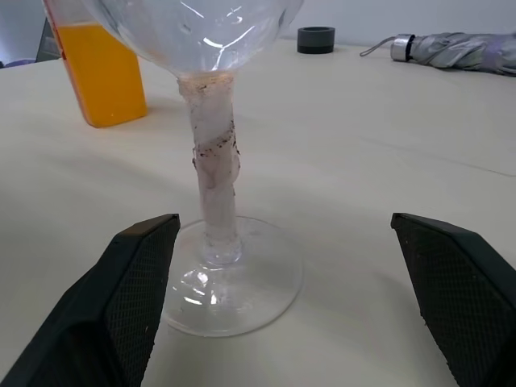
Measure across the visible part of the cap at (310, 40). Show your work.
Real size ≈ 6.2 cm
Edges: (297, 40), (334, 40)
Size in the image = 334 − 297 = 37 px
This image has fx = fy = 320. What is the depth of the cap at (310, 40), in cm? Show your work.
Distance = focal length × real size / size in the image = 320 × 6.2 / 37 = 53.6 cm
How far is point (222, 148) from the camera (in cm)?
9.9
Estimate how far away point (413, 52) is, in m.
0.453
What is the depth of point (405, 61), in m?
0.468
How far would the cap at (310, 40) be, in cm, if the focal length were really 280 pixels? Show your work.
Distance = focal length × real size / size in the image = 280 × 6.2 / 37 = 46.9 cm
